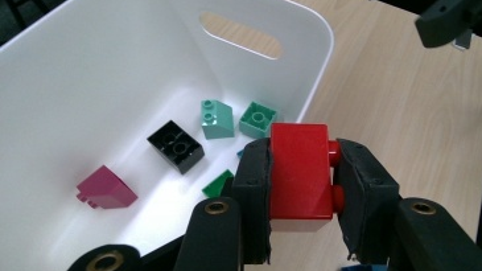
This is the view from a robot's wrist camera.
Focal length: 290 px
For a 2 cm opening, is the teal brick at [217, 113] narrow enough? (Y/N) N
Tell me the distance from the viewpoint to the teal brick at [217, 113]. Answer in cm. 29.7 cm
